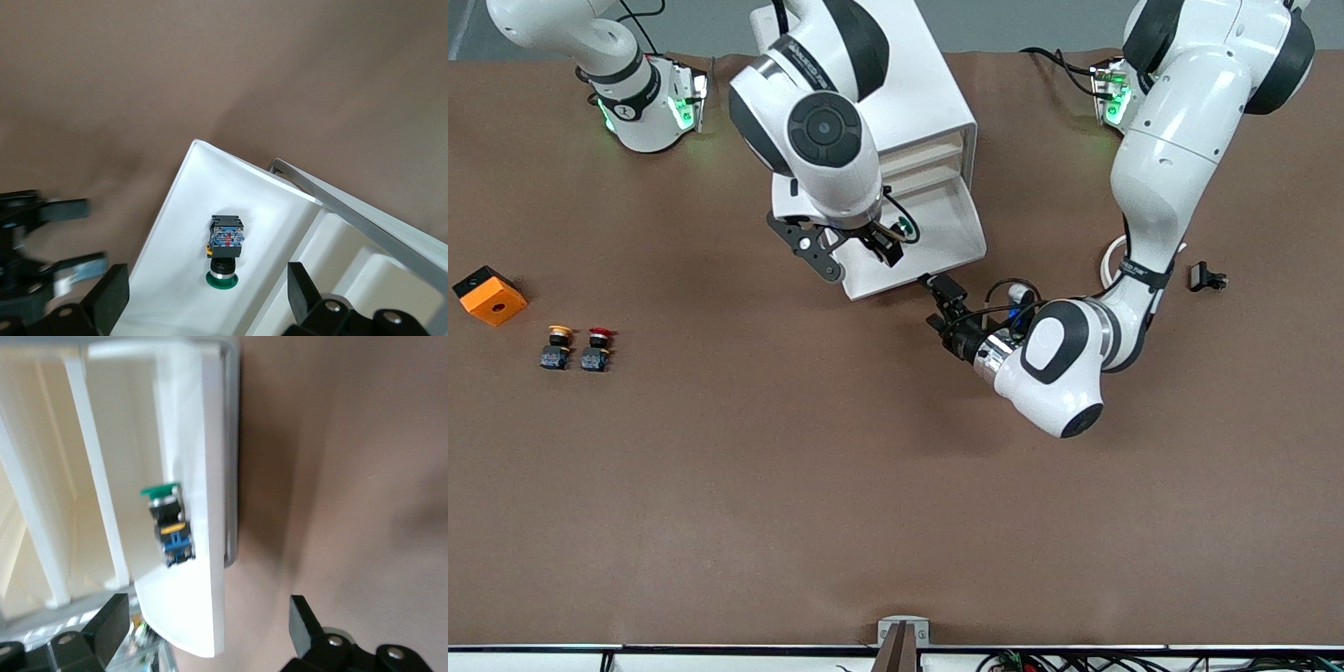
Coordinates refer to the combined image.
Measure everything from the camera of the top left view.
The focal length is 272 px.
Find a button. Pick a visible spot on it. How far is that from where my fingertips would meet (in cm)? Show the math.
Where the fingertips would meet: pixel (207, 267), depth: about 16.4 cm
Button: pixel (226, 248), depth: about 30.1 cm
Ahead = object depth - fingertip depth = 30.1 - 16.4 = 13.7 cm
Right of the fingertips: about 1.2 cm
Down from the fingertips: about 2.9 cm
Distance = sqrt(ahead^2 + right^2 + down^2) = sqrt(13.7^2 + 1.2^2 + 2.9^2) = 14.1 cm
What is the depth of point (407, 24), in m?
0.37
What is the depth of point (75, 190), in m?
0.36
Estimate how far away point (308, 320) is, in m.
0.09
